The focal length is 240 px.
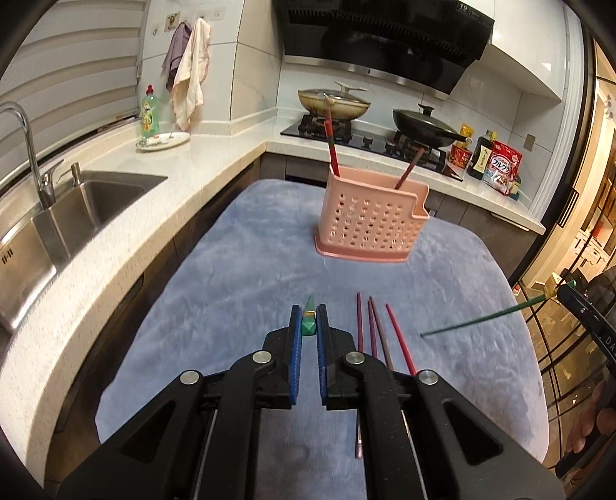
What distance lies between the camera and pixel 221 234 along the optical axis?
1.345 feet

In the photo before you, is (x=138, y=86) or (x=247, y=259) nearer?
(x=247, y=259)

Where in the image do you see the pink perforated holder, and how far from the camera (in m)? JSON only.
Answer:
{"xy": [369, 219], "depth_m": 0.365}

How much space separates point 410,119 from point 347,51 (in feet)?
1.598

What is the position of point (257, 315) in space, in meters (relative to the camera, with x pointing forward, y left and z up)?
(0.298, 0.068, -0.087)

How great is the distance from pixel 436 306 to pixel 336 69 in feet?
4.019

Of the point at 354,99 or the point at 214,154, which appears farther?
the point at 354,99

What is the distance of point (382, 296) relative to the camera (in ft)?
1.178

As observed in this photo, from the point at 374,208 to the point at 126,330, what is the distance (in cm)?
42.1

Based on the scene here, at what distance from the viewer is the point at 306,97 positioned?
816mm

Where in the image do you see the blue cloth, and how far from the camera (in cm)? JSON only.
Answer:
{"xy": [239, 269], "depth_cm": 35.4}

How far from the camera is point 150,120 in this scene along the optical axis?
2.185ft

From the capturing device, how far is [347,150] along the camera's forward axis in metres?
0.772

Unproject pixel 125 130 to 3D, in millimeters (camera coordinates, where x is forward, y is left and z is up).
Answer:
(638, 729, 471)

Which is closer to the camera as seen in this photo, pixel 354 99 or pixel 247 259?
pixel 247 259

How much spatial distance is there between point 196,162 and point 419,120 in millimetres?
816

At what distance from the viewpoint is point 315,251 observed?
41.5 cm

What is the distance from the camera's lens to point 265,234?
0.429 meters

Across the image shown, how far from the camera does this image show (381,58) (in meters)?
0.826
